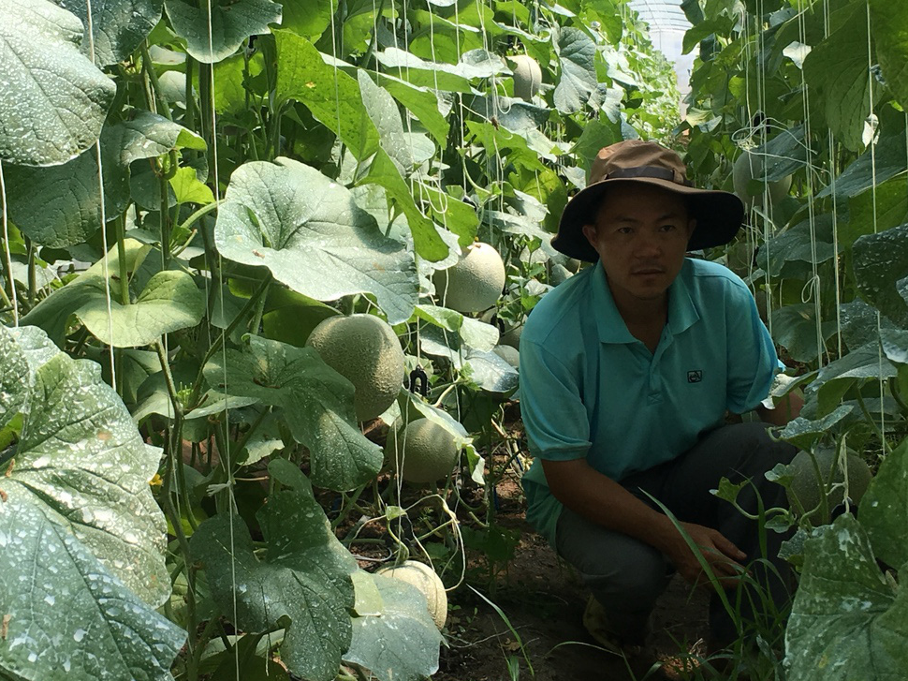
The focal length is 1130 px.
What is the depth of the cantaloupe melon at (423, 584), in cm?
185.5
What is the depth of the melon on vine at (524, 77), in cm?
334.5
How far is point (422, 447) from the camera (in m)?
2.127
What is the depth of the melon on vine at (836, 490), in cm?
169.7
